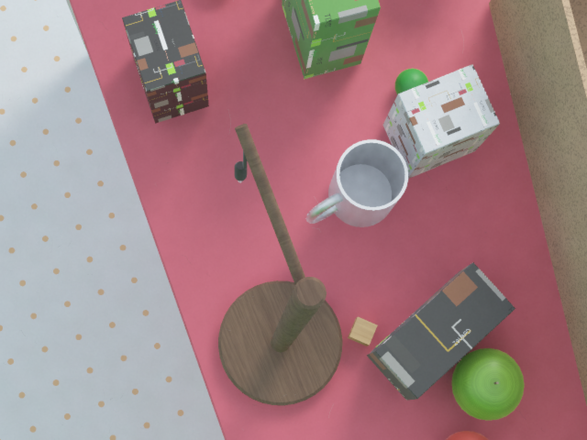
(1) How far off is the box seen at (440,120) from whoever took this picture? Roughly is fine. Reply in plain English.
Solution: Depth: 4 feet.
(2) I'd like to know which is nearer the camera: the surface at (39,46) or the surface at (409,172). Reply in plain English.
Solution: The surface at (409,172).
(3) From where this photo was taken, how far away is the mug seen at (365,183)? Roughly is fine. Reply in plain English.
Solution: The camera is 4 feet from the mug seen at (365,183).
